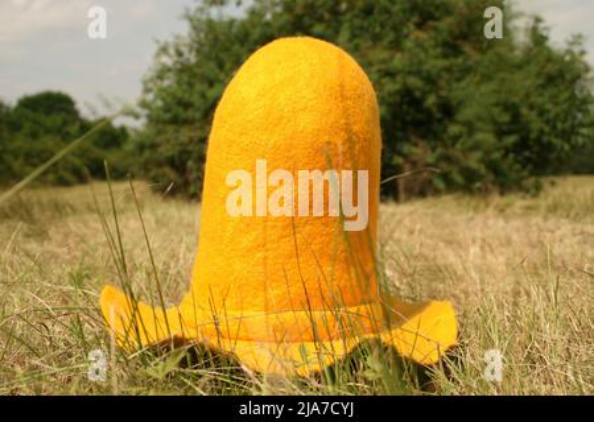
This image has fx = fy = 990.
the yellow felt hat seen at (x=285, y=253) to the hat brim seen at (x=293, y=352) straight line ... 10.1 centimetres.
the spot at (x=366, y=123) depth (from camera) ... 102.9 centimetres.
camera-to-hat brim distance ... 96.8 centimetres.
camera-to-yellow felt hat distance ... 99.8 centimetres.
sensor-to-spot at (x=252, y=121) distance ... 99.7 centimetres.
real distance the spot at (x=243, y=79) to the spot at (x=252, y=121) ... 5.3 centimetres.
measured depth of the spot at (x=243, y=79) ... 102.1 centimetres.
